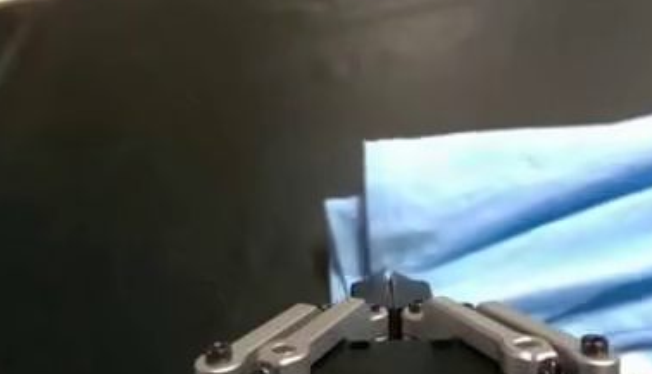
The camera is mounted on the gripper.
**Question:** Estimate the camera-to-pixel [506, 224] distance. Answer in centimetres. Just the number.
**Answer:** 24.7

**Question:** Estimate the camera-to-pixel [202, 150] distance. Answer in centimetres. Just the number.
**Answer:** 33.4

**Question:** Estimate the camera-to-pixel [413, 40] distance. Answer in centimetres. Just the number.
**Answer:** 36.6

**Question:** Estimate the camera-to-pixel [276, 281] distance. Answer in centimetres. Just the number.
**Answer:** 26.0

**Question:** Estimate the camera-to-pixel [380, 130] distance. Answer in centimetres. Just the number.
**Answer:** 31.3

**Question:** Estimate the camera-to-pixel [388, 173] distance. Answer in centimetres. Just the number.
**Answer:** 25.7

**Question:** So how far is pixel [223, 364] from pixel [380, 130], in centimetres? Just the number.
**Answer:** 18.1

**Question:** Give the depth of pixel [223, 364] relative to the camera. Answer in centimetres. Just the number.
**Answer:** 16.3

